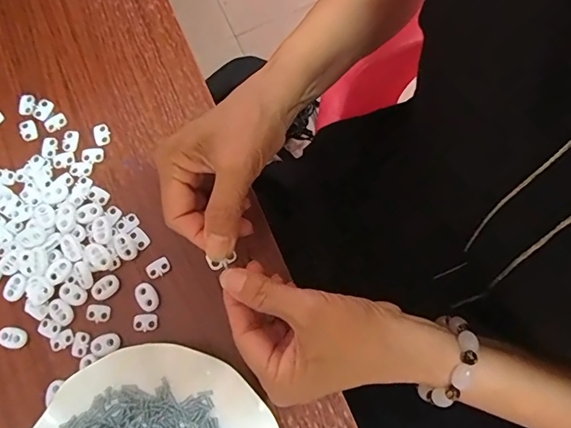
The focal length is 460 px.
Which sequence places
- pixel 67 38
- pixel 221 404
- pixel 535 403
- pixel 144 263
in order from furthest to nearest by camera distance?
pixel 67 38, pixel 144 263, pixel 221 404, pixel 535 403

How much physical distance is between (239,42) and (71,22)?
1.994 ft

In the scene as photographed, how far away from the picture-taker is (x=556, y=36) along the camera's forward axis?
36.3cm

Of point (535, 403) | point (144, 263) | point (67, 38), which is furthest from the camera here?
point (67, 38)

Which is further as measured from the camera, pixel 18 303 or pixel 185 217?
pixel 18 303

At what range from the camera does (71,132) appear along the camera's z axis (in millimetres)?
388

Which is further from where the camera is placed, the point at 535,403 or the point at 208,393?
the point at 208,393

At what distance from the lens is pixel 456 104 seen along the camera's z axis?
0.403m

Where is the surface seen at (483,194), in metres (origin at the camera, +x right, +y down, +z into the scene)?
(0.164, -0.016, 0.387)

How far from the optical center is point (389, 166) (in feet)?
1.383

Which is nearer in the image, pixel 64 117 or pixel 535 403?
pixel 535 403

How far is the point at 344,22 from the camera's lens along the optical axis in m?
0.345

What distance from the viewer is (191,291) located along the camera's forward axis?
35.6 cm

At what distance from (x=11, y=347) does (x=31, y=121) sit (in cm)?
19.1

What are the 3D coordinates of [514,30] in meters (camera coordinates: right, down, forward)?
(0.184, -0.148, 0.376)

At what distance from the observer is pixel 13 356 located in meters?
0.350

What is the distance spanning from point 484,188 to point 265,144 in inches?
8.18

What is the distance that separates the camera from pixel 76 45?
406 millimetres

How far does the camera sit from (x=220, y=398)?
0.326 metres

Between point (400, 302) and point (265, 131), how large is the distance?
191 mm

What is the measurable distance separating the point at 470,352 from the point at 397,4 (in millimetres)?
270

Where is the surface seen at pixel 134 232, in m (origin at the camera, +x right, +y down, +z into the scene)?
(-0.123, 0.015, 0.366)

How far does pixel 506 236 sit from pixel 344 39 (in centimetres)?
20.0
